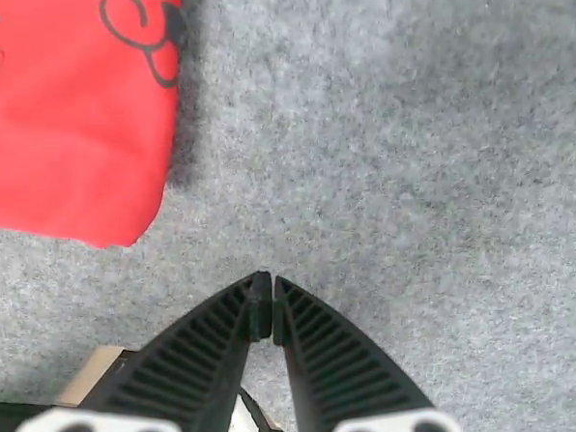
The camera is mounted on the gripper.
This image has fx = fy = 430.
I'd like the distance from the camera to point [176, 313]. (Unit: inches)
Looks like 10in.
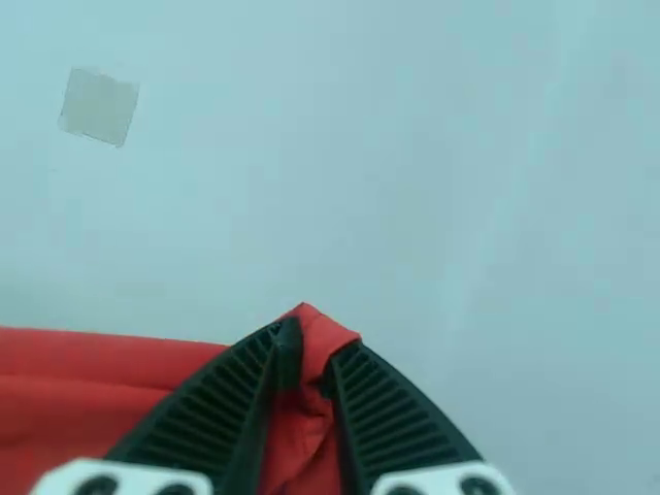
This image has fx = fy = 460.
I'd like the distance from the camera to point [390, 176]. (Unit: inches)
Looks like 19in.
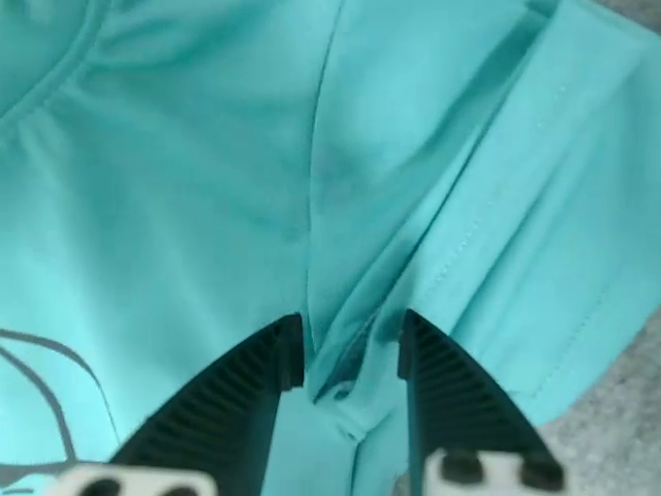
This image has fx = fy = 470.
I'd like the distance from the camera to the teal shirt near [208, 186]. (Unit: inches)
Looks like 5in.
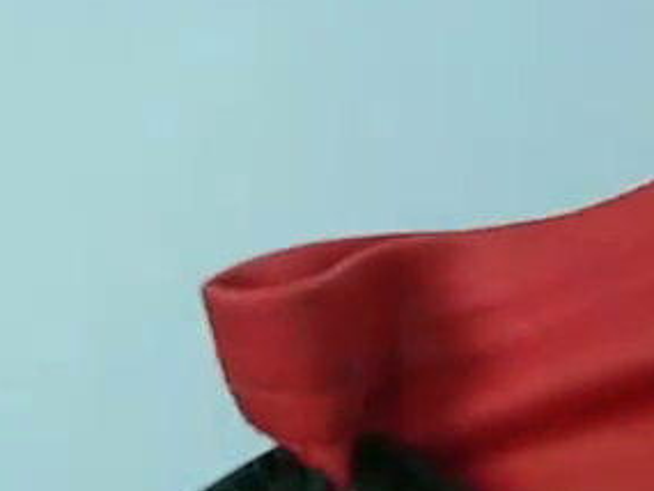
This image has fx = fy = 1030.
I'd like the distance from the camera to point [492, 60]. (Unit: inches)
Looks like 20in.
